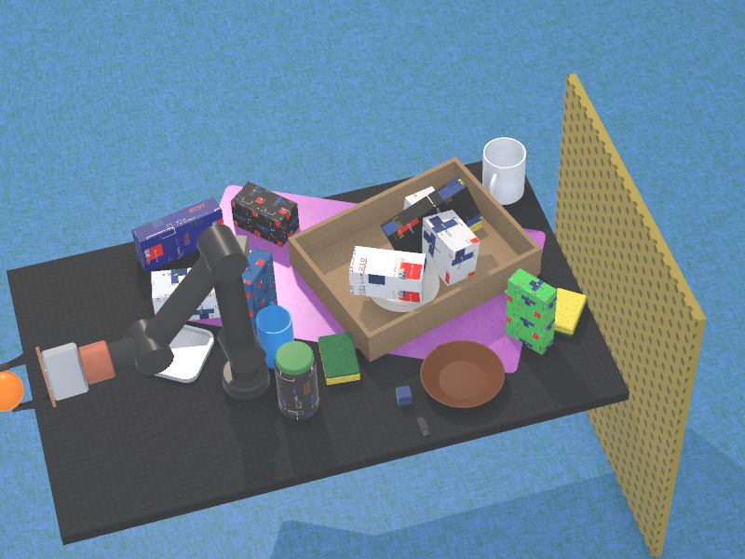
Operator: Give the depth of the sponge seen at (339, 358) relative to the camera.
Robot: 3.35 m.
Operator: distance camera the mug seen at (504, 170)
Robot: 3.55 m.
Operator: Estimate how far from the lens the box seen at (531, 311) is.
Robot: 3.31 m.
Operator: How far from the camera would you say pixel (192, 235) is?
Robot: 3.53 m.
Operator: Hey, which is nearer the camera, pixel (265, 180) or pixel (449, 377)?
Robot: Pixel (449, 377).
Operator: Camera distance of pixel (163, 225)?
Robot: 3.50 m.
